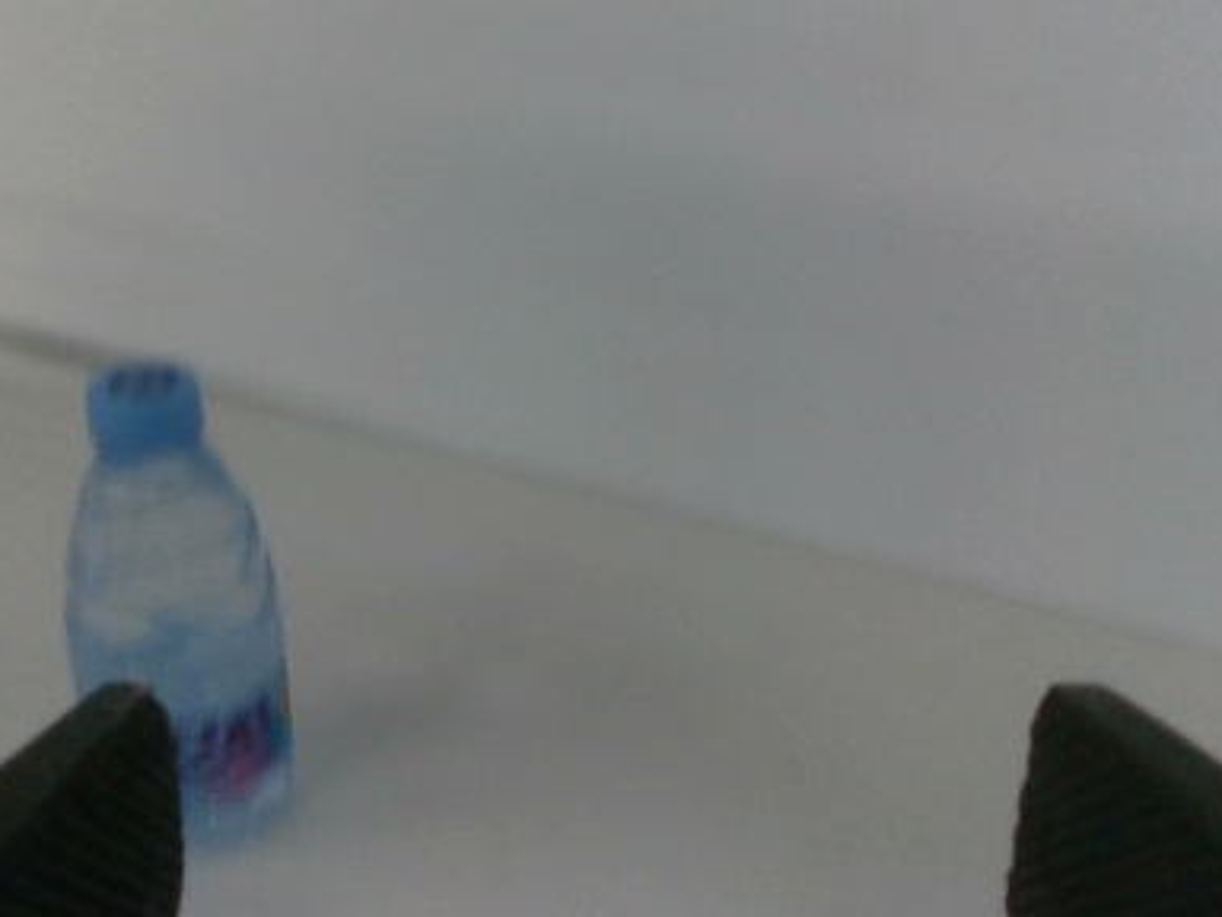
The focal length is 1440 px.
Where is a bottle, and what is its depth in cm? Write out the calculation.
Position in the image: (176, 628)
Opposite edges: (65, 617), (273, 591)
Size in the image = sqrt((273 - 65)^2 + (617 - 591)^2) = 210 px
Real size: about 6.1 cm
Distance from the camera = focal length * real size / size in the image = 1440 * 6.1 / 210 = 41.8 cm
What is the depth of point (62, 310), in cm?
79.0
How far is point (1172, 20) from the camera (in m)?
0.483
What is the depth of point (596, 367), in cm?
65.2
